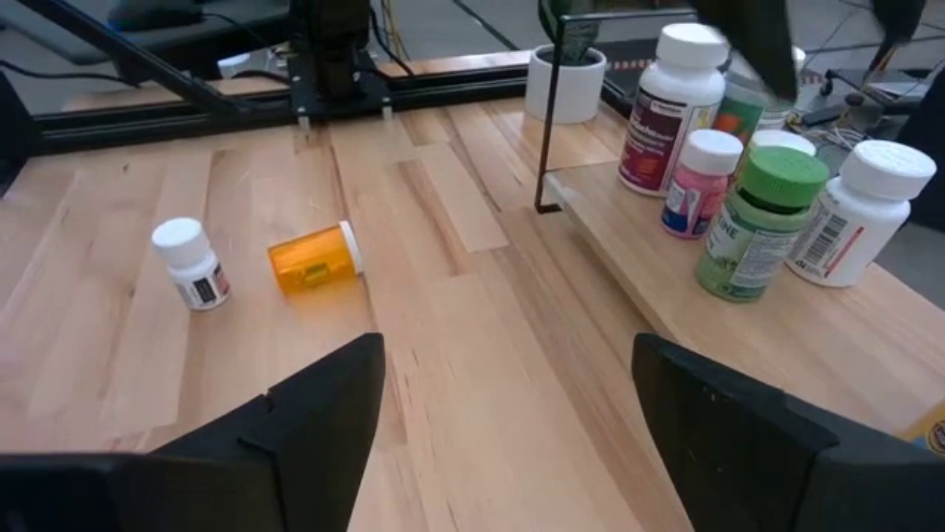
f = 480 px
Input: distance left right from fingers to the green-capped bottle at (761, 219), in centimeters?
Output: Right 16.7 cm
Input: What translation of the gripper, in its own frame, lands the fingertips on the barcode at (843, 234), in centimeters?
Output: Right 23.8 cm; down 3.5 cm; forward 21.0 cm
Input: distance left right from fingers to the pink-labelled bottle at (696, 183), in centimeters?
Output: Right 15.5 cm
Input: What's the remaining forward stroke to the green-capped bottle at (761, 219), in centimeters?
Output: About 18.8 cm
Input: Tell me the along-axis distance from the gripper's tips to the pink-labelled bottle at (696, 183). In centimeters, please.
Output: About 25.6 cm
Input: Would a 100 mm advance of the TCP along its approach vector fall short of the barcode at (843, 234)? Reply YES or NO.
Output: YES
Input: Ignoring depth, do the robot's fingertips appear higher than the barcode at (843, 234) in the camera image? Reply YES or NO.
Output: NO
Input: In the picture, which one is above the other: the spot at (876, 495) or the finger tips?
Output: The finger tips
